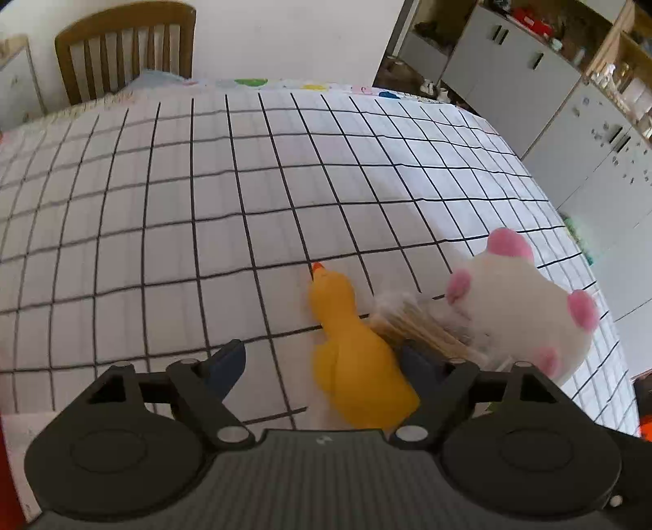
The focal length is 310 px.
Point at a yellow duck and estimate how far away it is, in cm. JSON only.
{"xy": [356, 369], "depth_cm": 14.4}
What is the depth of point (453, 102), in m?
2.092
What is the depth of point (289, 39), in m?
0.817
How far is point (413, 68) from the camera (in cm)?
226.2
